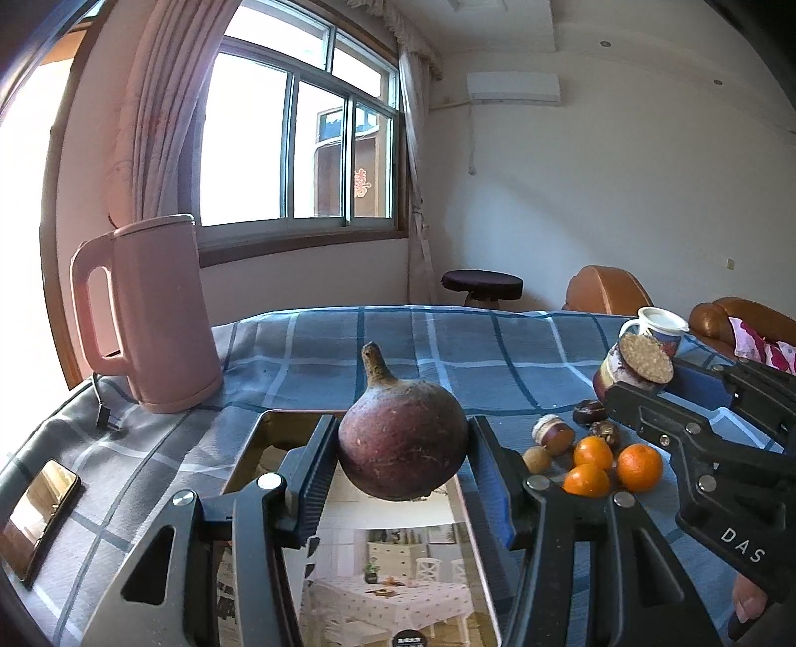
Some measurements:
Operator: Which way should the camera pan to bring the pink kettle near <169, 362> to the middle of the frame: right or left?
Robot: left
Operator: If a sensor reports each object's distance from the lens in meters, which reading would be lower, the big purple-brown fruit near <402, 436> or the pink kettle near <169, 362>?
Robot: the big purple-brown fruit
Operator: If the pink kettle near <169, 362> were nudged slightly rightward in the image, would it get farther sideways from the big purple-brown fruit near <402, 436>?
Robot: no
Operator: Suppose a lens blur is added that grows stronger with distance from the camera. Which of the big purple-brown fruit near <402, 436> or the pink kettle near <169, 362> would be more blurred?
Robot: the pink kettle
